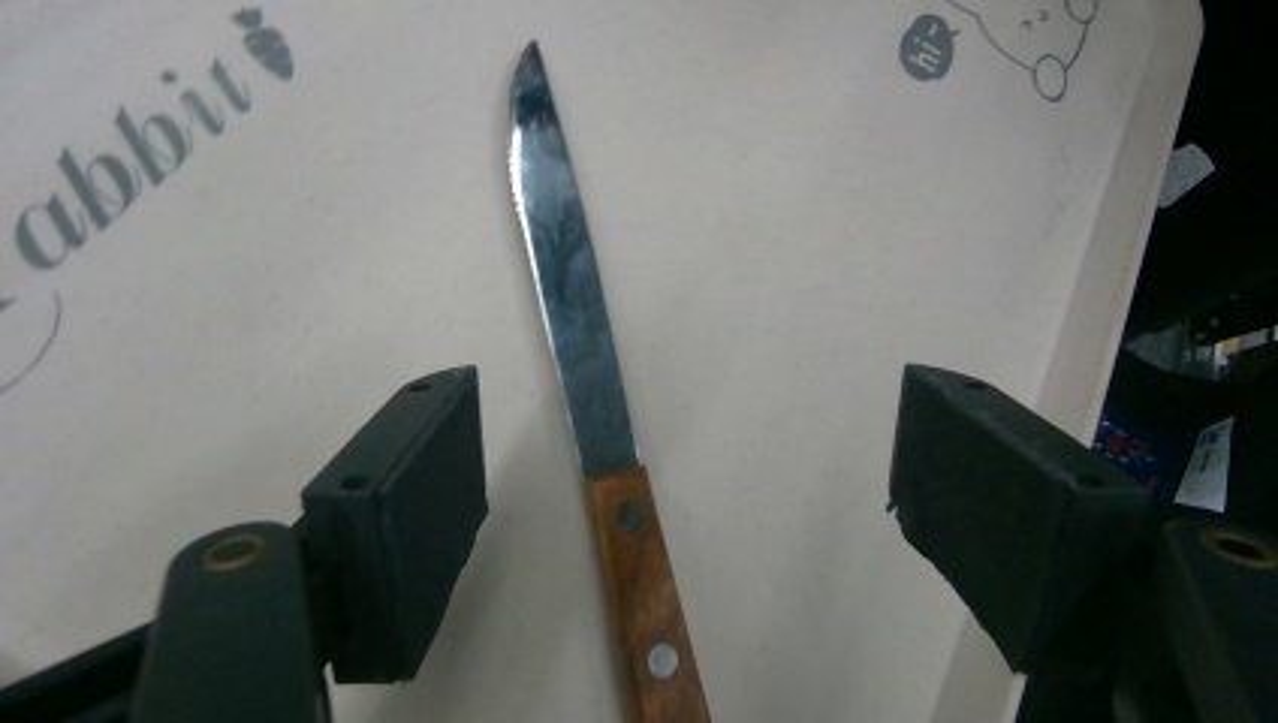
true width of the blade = 1.5 centimetres
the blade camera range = 15.7 centimetres
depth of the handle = 12.8 centimetres
